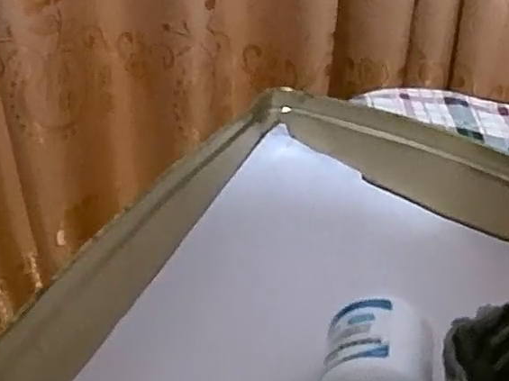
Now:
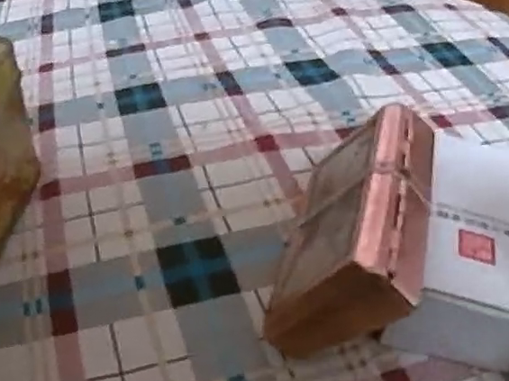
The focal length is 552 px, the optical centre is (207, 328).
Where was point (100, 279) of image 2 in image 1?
out of view
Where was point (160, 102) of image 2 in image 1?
out of view
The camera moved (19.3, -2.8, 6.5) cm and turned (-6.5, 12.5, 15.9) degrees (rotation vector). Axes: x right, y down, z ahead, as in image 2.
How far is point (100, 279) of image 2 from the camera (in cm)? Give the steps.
Same point in image 1: out of view, so can't triangulate
Estimated depth: about 16.4 cm
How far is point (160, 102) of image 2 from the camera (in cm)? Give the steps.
Same point in image 1: out of view, so can't triangulate
Estimated depth: about 22.2 cm
